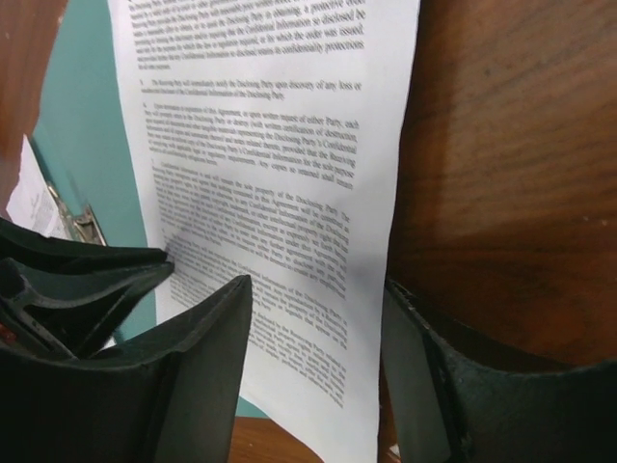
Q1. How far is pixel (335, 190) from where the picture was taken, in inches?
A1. 5.9 in

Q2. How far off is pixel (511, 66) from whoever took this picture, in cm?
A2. 9.9 cm

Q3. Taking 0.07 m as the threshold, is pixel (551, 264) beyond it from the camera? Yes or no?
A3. Yes

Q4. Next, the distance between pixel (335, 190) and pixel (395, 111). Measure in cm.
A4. 3.9 cm

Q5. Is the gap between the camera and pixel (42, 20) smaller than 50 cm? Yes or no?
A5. Yes

